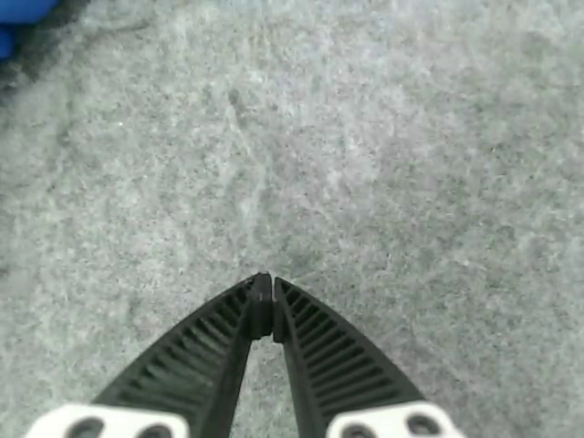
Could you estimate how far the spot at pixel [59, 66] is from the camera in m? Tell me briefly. 0.172 metres.
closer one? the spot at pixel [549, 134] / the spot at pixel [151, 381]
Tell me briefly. It looks like the spot at pixel [151, 381] is nearer.
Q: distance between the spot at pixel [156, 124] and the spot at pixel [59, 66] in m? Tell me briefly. Looks like 0.049 metres.
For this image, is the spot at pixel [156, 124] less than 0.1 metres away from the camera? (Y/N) N
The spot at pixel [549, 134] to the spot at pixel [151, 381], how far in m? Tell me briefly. It's about 0.160 metres.
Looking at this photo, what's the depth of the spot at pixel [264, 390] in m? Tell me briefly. Depth: 0.149 metres.
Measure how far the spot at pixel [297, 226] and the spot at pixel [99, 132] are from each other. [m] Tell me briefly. Roughly 0.088 metres.
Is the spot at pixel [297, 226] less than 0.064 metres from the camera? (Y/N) N
